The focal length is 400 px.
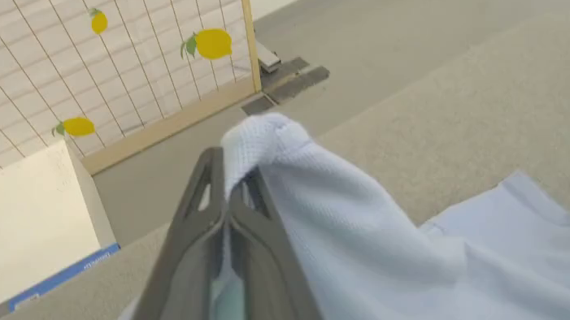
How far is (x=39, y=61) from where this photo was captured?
61.9 cm

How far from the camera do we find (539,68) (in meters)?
0.513

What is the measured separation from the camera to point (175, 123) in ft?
3.017

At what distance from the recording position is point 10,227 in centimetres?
64.4

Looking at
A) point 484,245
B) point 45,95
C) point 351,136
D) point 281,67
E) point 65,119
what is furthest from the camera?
point 281,67

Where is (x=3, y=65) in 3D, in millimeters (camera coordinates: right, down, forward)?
(-471, -159, 585)

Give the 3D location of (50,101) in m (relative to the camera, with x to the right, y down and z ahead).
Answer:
(-0.443, -0.111, 0.681)

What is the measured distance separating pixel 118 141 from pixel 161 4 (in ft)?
1.082

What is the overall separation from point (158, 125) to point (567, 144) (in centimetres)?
72.9

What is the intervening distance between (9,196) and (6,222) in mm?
59

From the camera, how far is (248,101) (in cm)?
101.0

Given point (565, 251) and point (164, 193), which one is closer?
point (565, 251)

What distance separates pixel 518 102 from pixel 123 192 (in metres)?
0.740

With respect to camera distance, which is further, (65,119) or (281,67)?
(281,67)

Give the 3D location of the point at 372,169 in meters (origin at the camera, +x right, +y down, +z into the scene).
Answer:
(0.086, 0.008, 0.429)

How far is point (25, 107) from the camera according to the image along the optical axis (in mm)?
659

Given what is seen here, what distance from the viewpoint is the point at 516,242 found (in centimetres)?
36.7

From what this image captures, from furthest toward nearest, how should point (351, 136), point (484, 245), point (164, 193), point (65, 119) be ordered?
point (164, 193) > point (65, 119) > point (351, 136) > point (484, 245)

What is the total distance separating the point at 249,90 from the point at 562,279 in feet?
2.522

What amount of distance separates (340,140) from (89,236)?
0.449 metres

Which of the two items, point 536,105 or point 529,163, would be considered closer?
point 529,163

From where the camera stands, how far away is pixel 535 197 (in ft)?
1.302

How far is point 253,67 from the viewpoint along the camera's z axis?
3.112ft
